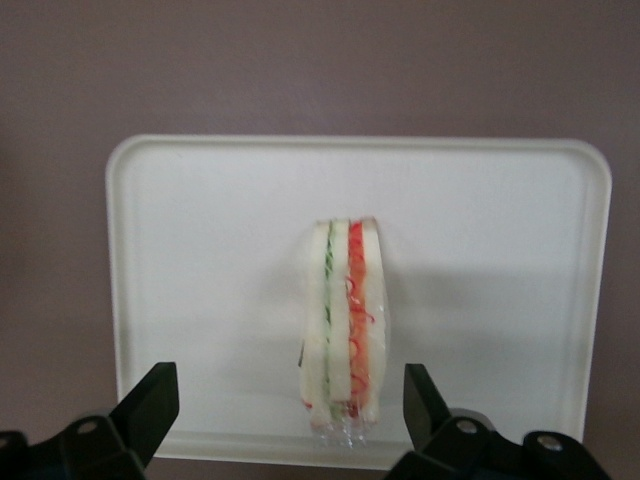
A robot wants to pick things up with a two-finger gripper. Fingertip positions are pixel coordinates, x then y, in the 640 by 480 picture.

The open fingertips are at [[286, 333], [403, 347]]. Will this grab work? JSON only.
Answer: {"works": true}

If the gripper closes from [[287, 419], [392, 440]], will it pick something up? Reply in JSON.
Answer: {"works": false, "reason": "slips"}

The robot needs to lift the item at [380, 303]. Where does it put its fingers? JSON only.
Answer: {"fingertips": [[291, 322], [400, 329]]}

